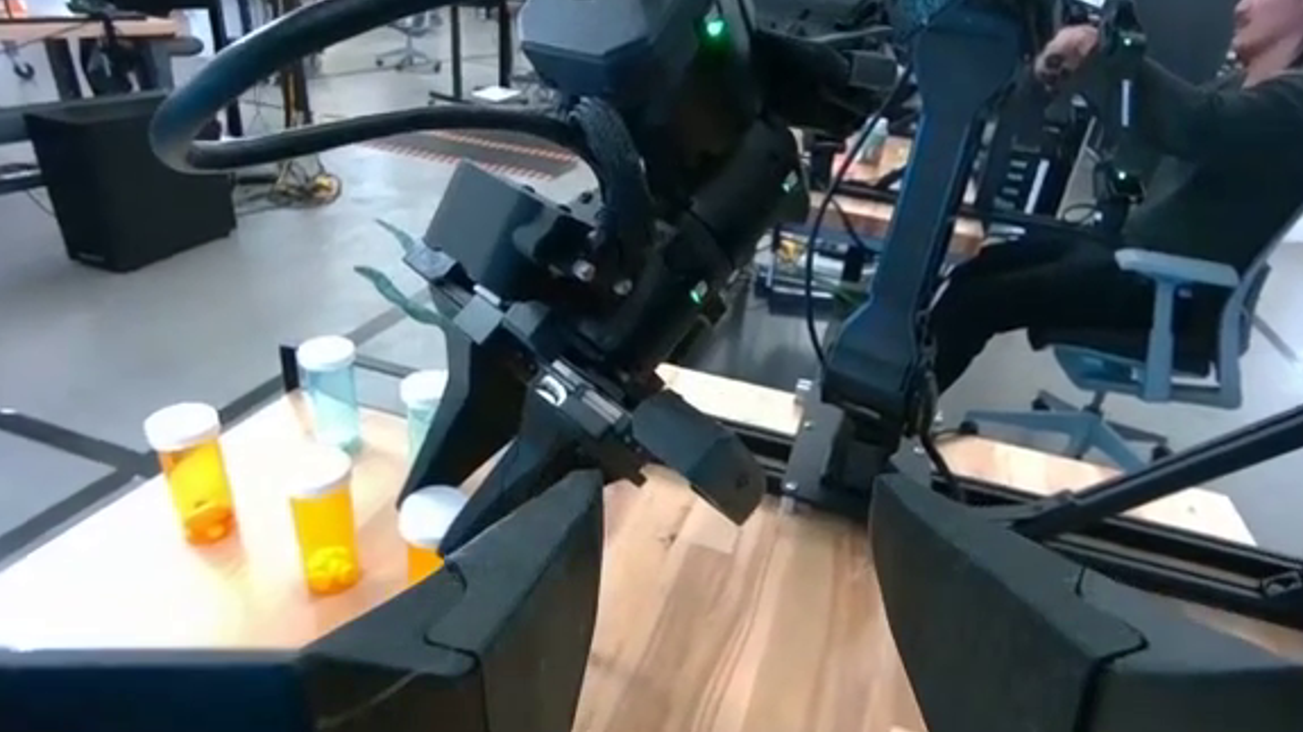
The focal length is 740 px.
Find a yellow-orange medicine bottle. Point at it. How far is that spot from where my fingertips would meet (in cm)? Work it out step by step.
Where the fingertips would meet: pixel (752, 510), depth ~ 11.0 cm
Yellow-orange medicine bottle: pixel (184, 424), depth ~ 31.4 cm
Forward = object depth - fingertip depth = 31.4 - 11.0 = 20.4 cm
Right of the fingertips ~ -22.6 cm
Down from the fingertips ~ -0.1 cm
Distance = sqrt(forward**2 + right**2 + down**2) = sqrt(20.4**2 + (-22.6)**2 + (-0.1)**2) = 30.4 cm
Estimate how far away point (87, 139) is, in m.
2.587
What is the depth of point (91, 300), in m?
2.639
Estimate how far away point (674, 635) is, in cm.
50.6
